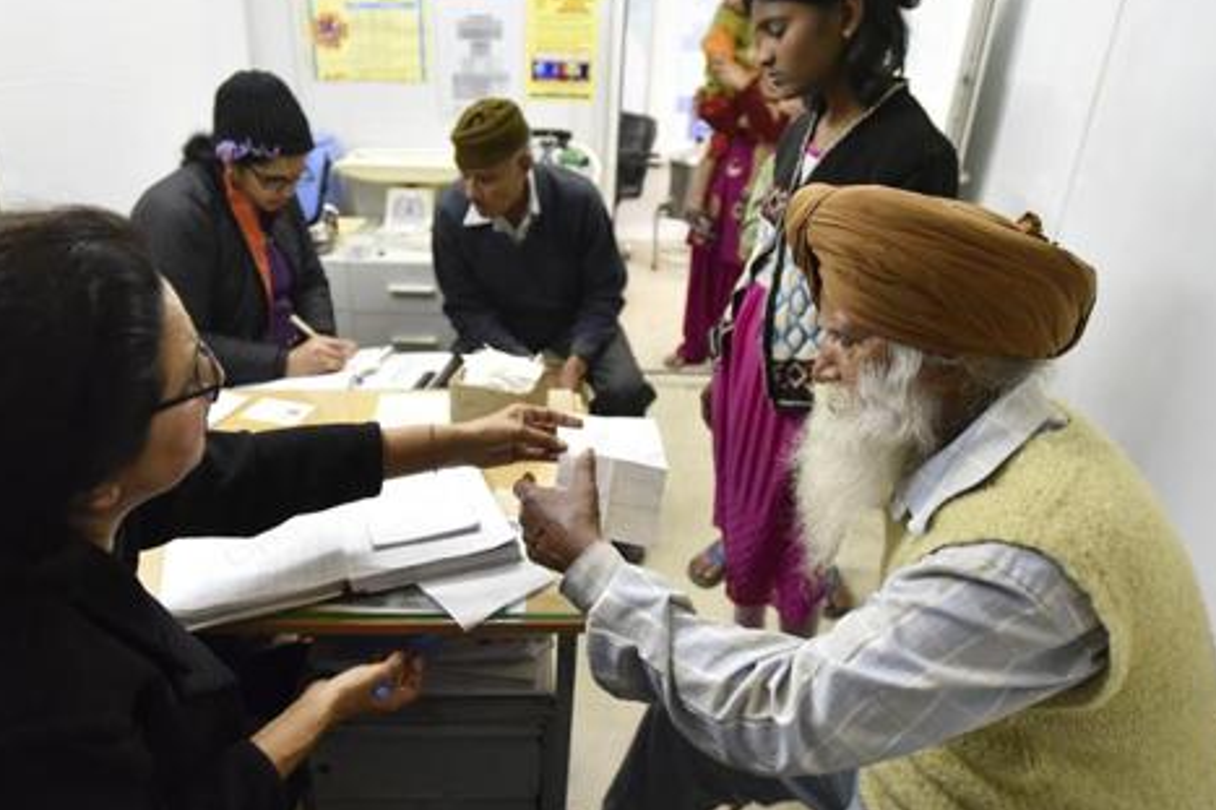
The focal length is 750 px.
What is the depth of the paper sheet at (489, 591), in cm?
106.2
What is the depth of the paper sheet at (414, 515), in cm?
118.3
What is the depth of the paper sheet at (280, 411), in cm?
156.5
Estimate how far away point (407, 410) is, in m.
1.56
